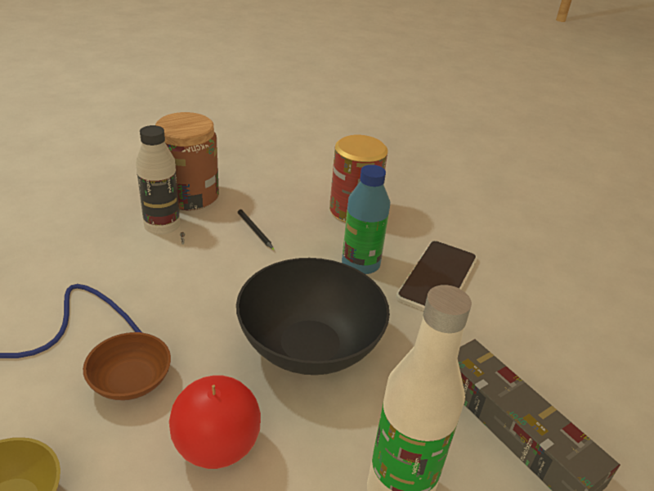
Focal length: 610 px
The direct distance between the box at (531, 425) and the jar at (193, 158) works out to 21 in.
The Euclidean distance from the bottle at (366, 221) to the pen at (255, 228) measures 7 in.
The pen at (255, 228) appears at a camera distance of 33 in.
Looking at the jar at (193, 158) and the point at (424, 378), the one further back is the jar at (193, 158).
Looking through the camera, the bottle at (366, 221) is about 29 in away.
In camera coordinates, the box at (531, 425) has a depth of 22 in.
